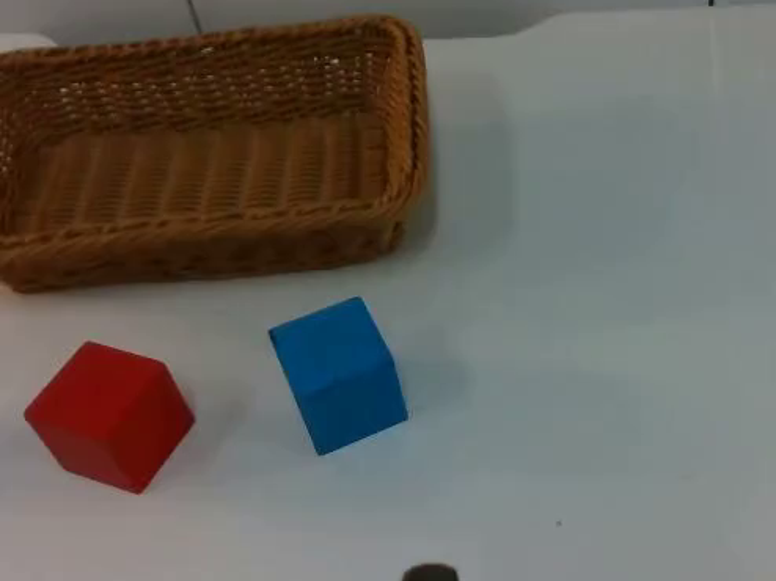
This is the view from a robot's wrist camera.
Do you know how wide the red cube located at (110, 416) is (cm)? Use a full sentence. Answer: The width across the red cube located at (110, 416) works out to 6.6 centimeters.
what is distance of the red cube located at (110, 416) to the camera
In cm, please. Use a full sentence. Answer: Along the camera's viewing axis, the red cube located at (110, 416) is 44.8 centimeters out.
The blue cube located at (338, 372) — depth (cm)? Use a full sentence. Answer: The camera's distance to the blue cube located at (338, 372) comes out to 45.6 centimeters.
